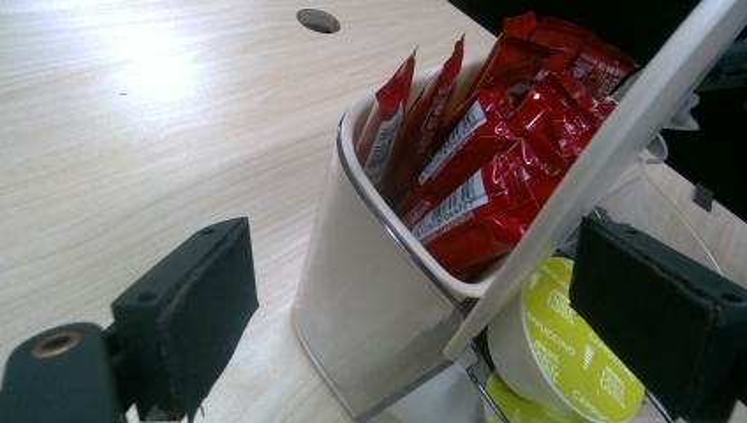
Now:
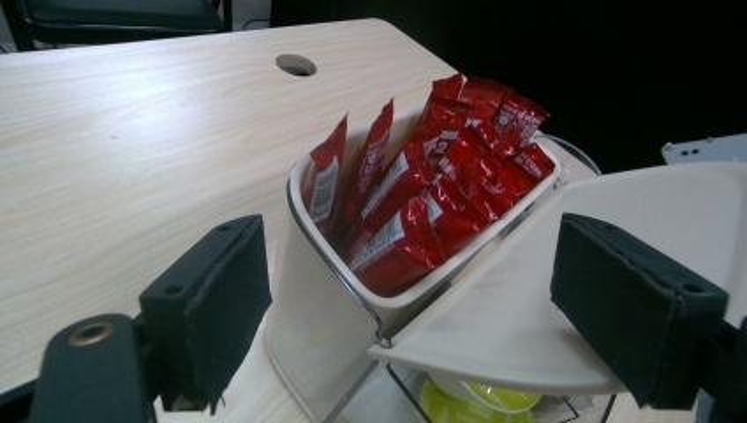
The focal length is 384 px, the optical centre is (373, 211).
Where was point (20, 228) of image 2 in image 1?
[23, 191]
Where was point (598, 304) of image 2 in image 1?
on the gripper
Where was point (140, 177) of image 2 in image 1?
[153, 138]
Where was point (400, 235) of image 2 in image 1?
[483, 201]
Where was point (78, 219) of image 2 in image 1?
[86, 183]
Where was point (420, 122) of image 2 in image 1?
[483, 72]
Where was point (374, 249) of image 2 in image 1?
[443, 219]
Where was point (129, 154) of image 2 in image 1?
[141, 112]
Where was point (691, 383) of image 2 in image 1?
on the gripper
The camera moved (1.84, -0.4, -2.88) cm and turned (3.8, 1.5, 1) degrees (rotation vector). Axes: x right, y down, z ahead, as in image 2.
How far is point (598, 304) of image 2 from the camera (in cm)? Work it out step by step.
Same point in image 1: it moves with the camera, so can't triangulate
Estimated depth ≈ 8.1 cm
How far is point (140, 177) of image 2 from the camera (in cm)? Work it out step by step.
Same point in image 1: (153, 138)
Lens distortion: small
Corrected for the turn = (153, 138) rotated by (-3.8, -1.5, -1) degrees = (141, 167)
Parallax in y = 167 − 177 = -10 px
Pixels from centre = 167 − 211 = -44 px
Depth = (focal length × move down − pixels from centre × move ahead) / parallax = (384 × (-0.4) − (-44) × (-2.88)) / (-10) = (-153.6 − 126.72) / (-10) = -280.32 / (-10) = 28.0 cm
